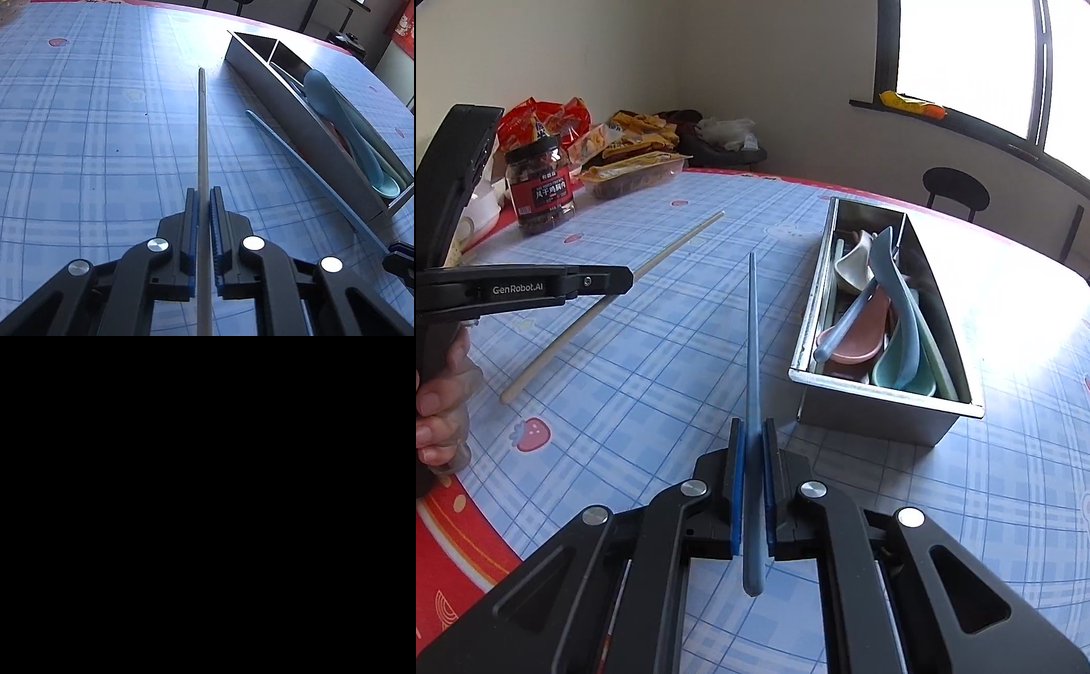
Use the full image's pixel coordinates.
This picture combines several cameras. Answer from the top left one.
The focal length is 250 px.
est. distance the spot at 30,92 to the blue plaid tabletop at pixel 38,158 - 0.082m
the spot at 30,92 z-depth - 0.180m
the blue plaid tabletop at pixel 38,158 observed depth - 0.147m
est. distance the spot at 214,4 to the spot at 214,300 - 1.264m
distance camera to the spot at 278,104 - 0.247m
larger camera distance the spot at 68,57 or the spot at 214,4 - the spot at 214,4
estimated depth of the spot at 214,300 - 0.128m
